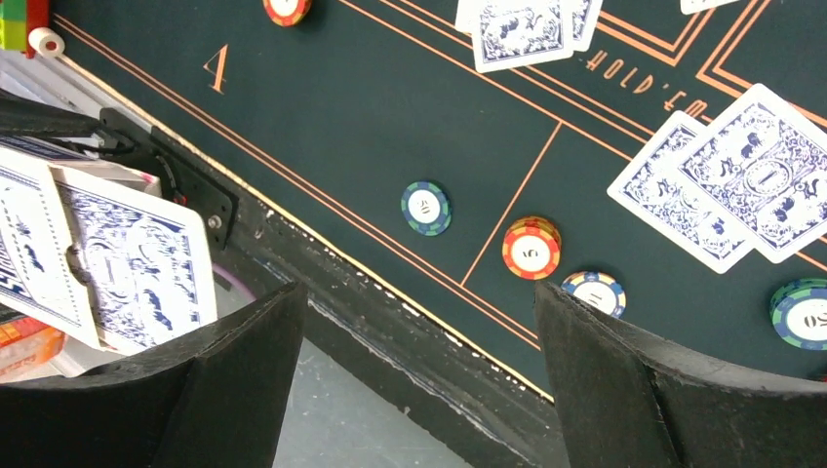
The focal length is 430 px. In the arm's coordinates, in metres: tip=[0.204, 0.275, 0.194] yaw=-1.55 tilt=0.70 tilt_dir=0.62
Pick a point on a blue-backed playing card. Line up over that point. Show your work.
Blue-backed playing card: pixel (645, 189)
Spot straight below the gripper: (523, 220)
Error right in the image ~ 0.075 m
Error up in the image ~ 0.025 m
Image right, in the arm's axes = (cos(yaw), sin(yaw)) = (cos(-1.55), sin(-1.55)) = (0.021, -1.000)
Image up, in the arm's axes = (-sin(yaw), cos(yaw)) = (1.000, 0.021)
Move = error right * image right + error up * image up = 0.075 * (0.021, -1.000) + 0.025 * (1.000, 0.021) = (0.027, -0.074) m
New position = tip + move = (0.204, 0.275) + (0.027, -0.074) = (0.231, 0.201) m
Length of the move = sqrt(0.027**2 + (-0.074)**2) = 0.079 m
Lined up before the move (within 0.02 m)? 0.079 >= 0.02, so no
